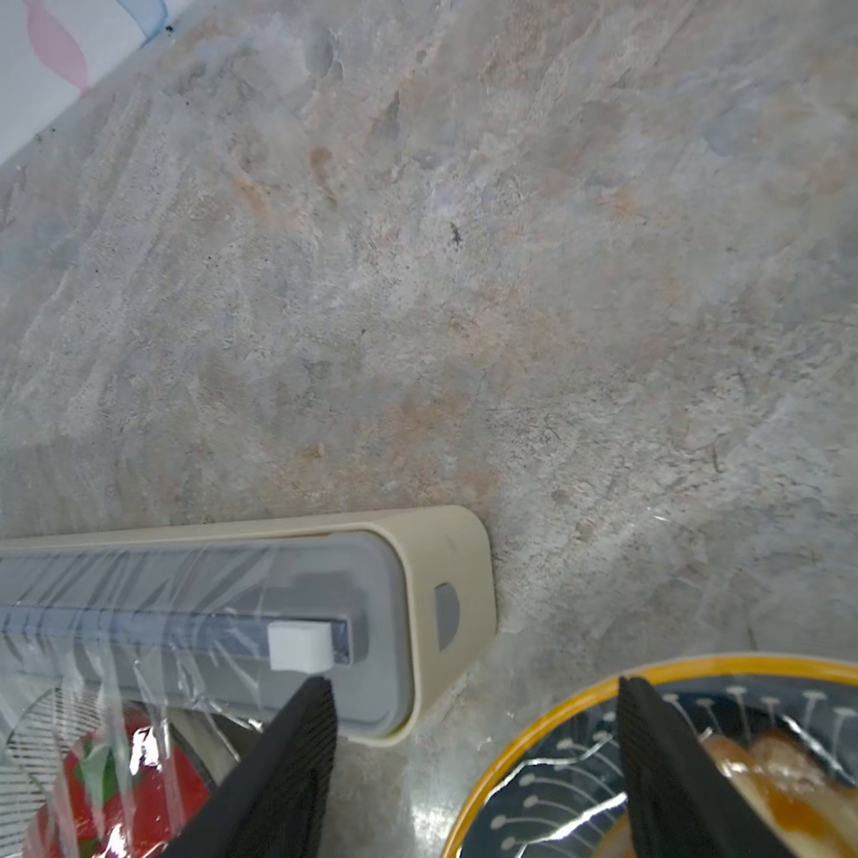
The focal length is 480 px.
Suppose the planner flips the frame vertically. Which side, right or left, holds the plastic wrap seen at (51,653)? Format: JSON -> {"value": "left"}
In a left-right flipped copy of this image, is the white slider to the right or left of the gripper? Format: JSON -> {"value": "right"}
